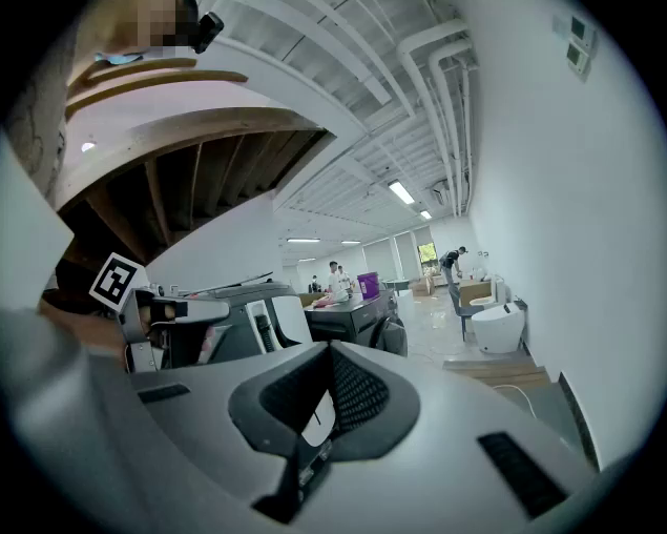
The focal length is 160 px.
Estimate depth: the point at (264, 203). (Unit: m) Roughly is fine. 2.1m
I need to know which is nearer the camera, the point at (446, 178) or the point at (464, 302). the point at (464, 302)
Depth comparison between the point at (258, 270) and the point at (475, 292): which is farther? the point at (475, 292)
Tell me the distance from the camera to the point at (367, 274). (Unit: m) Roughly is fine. 1.1m
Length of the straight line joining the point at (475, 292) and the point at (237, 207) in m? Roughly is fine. 3.9m
